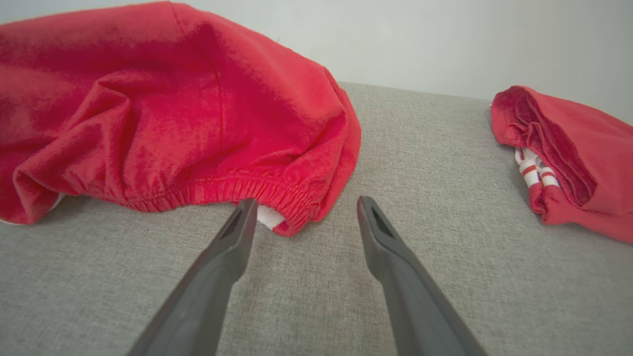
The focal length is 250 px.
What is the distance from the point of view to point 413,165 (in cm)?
19.3

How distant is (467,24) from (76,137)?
49.1 cm

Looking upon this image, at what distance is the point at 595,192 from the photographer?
14.7 centimetres

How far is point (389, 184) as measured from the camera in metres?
0.176

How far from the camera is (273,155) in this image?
135 mm

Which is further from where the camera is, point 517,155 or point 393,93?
point 393,93

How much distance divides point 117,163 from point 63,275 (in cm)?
6.4

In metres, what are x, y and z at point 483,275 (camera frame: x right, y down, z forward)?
(0.091, 0.053, 0.131)

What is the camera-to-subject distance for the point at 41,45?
4.26 inches

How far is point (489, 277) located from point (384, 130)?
142 millimetres

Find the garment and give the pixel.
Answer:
[156,112]

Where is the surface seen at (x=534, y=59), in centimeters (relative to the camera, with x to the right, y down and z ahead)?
(34.8, -19.1, 40.2)

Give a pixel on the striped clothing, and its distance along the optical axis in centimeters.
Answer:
[567, 158], 17.1 centimeters

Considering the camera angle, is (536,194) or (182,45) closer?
(182,45)

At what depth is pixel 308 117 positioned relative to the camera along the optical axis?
0.128m

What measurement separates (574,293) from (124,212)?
0.261 metres

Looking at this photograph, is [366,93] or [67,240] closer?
[67,240]

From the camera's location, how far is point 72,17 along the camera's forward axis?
4.32 inches

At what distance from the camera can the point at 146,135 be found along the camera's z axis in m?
0.129
